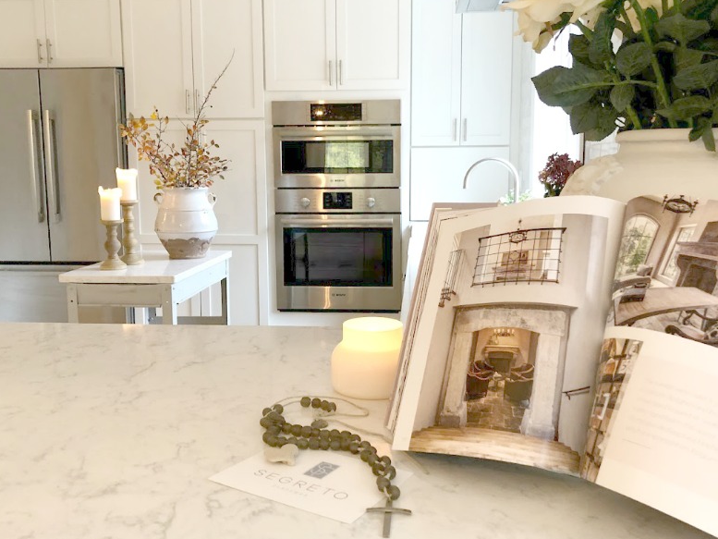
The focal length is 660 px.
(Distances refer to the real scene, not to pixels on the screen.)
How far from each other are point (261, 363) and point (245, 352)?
0.20 feet

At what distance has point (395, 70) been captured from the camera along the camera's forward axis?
348 centimetres

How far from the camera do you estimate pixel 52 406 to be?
70cm

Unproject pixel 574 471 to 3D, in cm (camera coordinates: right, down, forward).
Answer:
(15, 14, 46)

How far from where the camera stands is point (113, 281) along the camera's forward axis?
2459 millimetres

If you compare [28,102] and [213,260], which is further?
[28,102]

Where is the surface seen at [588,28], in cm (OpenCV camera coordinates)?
(20, -21, 57)

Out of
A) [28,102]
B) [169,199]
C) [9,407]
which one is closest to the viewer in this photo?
[9,407]

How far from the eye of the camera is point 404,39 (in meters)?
3.46

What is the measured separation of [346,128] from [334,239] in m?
0.60

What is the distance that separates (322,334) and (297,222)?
2613 millimetres

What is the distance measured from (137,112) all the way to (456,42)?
1.80 m

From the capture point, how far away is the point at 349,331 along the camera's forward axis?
72 centimetres

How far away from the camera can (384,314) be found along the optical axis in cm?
364

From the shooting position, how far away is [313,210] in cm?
358

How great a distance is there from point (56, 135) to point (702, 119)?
3546mm

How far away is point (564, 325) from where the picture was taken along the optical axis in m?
0.49

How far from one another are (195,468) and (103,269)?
2215 millimetres

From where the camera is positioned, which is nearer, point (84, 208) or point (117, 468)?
point (117, 468)

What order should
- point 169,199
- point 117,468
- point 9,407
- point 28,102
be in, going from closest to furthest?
point 117,468, point 9,407, point 169,199, point 28,102

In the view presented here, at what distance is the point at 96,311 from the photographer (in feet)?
11.4

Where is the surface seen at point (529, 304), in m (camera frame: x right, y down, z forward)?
(0.13, 0.03, 0.50)

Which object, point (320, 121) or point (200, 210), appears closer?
point (200, 210)
